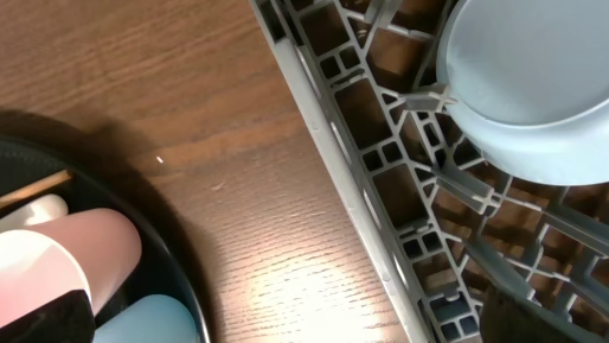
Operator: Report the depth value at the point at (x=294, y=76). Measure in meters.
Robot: About 0.169 meters.
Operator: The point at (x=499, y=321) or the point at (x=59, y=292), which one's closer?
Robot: The point at (x=499, y=321).
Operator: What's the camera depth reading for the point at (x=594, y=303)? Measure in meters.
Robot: About 0.237 meters.
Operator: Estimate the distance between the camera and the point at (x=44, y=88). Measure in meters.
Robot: About 0.284 meters.
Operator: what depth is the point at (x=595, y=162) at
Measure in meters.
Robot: About 0.165 meters.
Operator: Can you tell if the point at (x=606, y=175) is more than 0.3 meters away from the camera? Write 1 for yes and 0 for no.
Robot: 0
